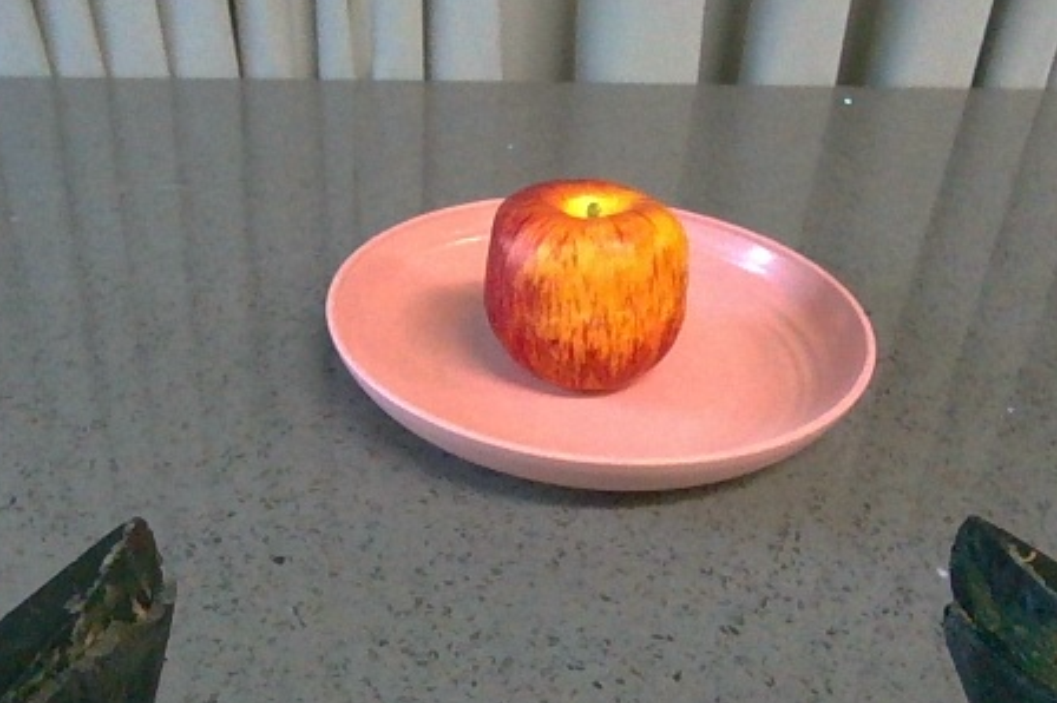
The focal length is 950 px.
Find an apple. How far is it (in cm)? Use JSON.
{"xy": [583, 291], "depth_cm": 29.8}
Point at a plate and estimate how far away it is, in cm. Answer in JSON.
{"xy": [767, 366], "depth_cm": 34.7}
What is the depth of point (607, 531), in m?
0.278
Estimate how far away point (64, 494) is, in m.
0.290
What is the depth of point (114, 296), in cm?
40.5
